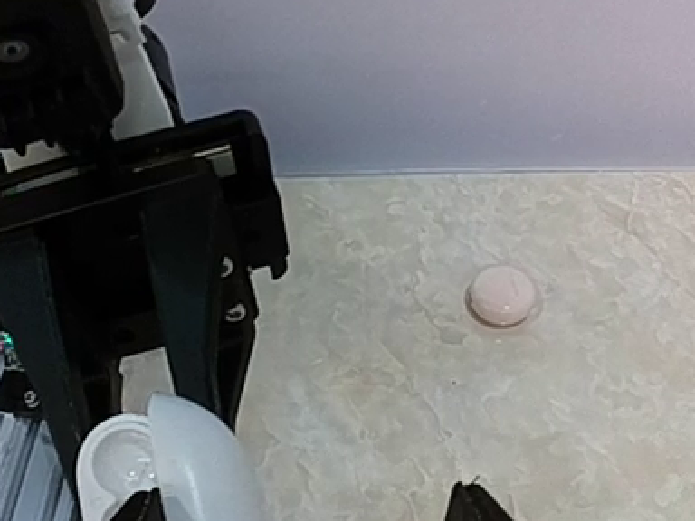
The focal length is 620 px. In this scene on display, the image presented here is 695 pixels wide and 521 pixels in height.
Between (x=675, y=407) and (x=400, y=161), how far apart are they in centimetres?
35.1

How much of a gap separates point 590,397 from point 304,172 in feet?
1.164

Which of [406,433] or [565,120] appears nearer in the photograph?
[406,433]

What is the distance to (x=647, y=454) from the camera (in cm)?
36.2

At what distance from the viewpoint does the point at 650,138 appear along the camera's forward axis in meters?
0.591

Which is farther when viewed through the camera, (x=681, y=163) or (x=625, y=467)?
(x=681, y=163)

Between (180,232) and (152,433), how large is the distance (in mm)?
57

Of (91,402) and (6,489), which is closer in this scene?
(91,402)

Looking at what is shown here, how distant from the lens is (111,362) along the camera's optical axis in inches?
7.20

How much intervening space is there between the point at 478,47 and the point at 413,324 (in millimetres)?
254

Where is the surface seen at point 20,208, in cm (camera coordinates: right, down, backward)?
(-8.7, -1.2, -14.8)

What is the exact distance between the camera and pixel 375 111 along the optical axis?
0.565 metres

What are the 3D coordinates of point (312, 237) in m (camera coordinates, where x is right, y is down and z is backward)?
(-0.029, -0.018, -0.502)

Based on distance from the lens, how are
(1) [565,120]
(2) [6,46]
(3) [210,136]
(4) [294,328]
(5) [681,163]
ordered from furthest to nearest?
(5) [681,163]
(1) [565,120]
(4) [294,328]
(3) [210,136]
(2) [6,46]

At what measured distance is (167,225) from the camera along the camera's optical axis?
146mm

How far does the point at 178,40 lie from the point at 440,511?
0.428 m

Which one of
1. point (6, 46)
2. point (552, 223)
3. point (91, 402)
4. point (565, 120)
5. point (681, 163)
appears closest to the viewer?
point (6, 46)

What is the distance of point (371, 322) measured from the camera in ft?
1.456

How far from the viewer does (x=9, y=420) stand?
0.381m

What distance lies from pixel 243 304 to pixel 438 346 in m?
0.269

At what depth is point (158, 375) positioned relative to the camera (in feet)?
1.357

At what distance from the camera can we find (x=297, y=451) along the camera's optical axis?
376mm

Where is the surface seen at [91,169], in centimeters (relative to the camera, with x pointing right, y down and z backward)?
(-7.0, -2.5, -15.9)
